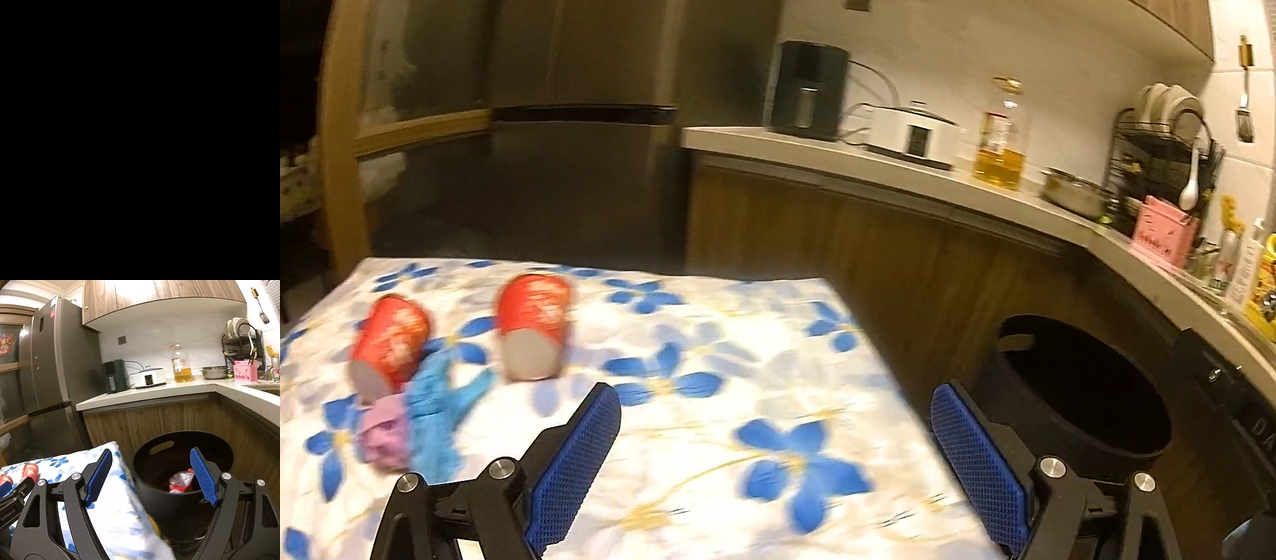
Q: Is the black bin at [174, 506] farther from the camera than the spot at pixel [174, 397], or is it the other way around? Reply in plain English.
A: The spot at pixel [174, 397] lies farther out.
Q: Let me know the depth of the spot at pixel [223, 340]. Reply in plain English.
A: Looks like 94.1 centimetres.
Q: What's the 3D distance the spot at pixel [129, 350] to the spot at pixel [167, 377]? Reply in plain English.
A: roughly 50.0 centimetres
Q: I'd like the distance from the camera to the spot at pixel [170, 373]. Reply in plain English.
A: It's 122.0 centimetres away.
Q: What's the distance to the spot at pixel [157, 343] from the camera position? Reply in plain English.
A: The camera is 115.2 centimetres from the spot at pixel [157, 343].
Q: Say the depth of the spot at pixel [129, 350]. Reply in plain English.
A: About 123.8 centimetres from the camera.
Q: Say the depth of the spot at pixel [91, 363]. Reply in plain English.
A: Approximately 114.7 centimetres.
